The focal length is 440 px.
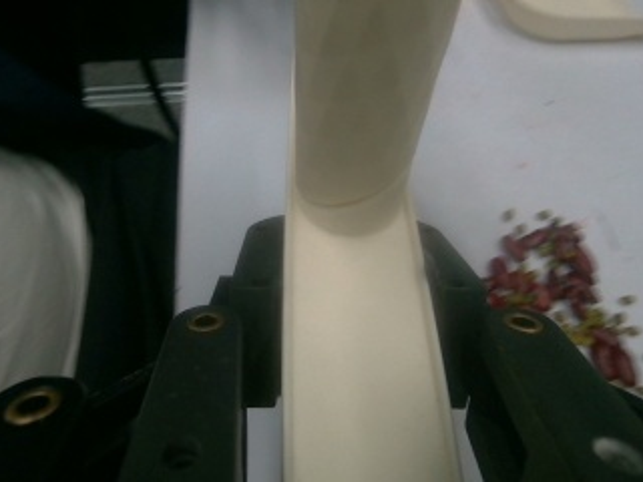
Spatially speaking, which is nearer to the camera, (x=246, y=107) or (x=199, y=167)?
(x=199, y=167)

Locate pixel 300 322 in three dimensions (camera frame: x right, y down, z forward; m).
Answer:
(-0.004, 0.015, 0.081)

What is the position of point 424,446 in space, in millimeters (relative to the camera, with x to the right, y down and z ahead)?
(16, 32, 68)

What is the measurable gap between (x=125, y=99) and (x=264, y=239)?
4.020 feet

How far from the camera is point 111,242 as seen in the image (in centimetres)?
27.7

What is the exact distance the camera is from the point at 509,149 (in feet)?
0.817

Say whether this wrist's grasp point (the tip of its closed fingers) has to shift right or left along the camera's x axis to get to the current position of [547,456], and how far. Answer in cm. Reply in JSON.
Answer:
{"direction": "right", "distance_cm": 2.2}

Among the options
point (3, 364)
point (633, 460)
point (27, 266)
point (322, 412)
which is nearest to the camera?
point (633, 460)

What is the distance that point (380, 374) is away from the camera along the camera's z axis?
0.075 meters

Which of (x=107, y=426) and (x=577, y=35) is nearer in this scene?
(x=107, y=426)

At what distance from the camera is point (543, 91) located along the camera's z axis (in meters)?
0.281

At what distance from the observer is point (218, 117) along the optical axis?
0.832 ft

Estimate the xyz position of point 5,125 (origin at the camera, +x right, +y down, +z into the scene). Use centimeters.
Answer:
(-20.9, -7.6, 27.8)

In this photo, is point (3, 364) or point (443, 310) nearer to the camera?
point (443, 310)

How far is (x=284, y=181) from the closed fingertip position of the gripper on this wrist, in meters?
0.120

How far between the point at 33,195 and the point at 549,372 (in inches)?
10.88

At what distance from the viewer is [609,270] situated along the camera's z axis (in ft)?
0.678

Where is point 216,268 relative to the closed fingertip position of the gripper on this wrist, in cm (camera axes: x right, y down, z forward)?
(-5.2, 0.6, 8.3)

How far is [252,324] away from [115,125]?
0.311 m

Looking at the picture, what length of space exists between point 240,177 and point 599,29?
0.890 feet

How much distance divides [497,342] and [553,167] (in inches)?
8.21

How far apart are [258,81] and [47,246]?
0.518 ft

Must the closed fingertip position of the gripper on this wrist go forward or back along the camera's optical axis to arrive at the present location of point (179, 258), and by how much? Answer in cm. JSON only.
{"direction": "forward", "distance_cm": 8.6}

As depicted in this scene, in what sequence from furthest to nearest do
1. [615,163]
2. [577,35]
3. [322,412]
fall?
[577,35] > [615,163] > [322,412]

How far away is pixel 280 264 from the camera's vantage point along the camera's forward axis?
0.288 ft

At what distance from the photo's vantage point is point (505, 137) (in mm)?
255

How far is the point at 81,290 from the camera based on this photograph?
25.8cm
